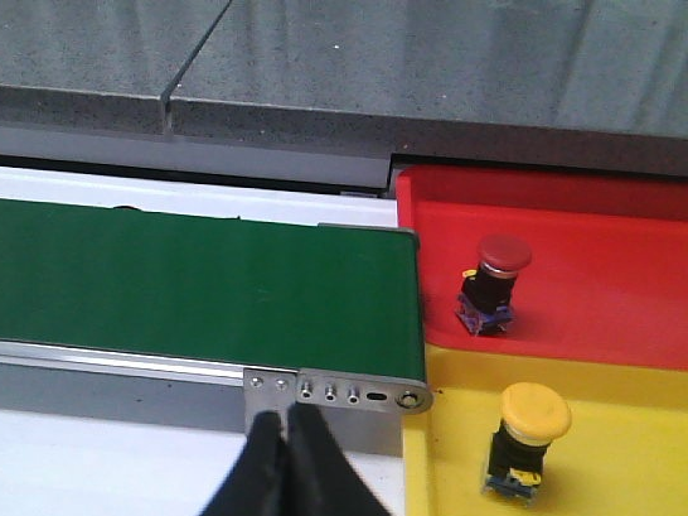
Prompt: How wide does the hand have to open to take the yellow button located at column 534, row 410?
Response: The yellow button located at column 534, row 410 is approximately 3.5 centimeters in width.

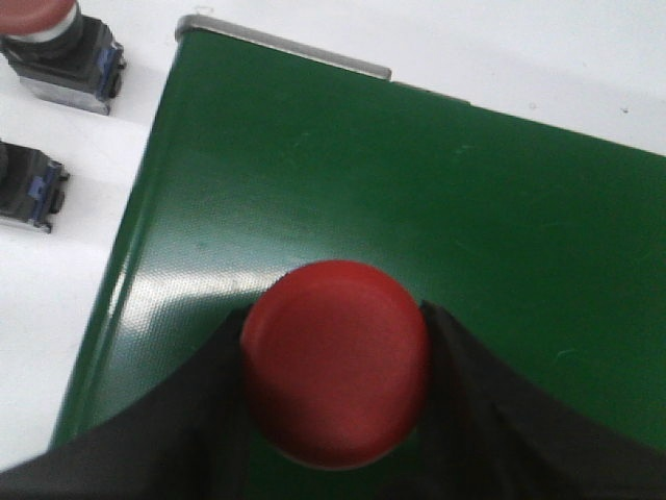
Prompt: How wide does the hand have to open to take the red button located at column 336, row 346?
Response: The red button located at column 336, row 346 is approximately 3.8 centimeters in width.

